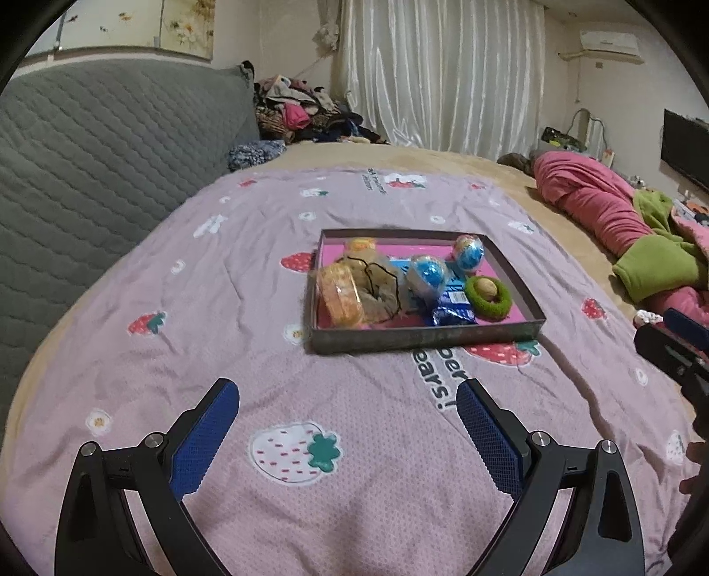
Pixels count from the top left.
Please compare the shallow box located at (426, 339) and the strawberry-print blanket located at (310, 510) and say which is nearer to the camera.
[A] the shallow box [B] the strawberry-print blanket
[B]
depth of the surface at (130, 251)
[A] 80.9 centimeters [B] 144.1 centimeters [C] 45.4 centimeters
[C]
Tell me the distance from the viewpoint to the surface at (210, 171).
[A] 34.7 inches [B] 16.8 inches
[A]
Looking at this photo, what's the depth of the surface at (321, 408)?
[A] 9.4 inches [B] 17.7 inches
[A]
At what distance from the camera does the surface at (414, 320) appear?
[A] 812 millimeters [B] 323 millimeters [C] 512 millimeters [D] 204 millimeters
[B]
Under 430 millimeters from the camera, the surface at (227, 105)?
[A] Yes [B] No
[B]
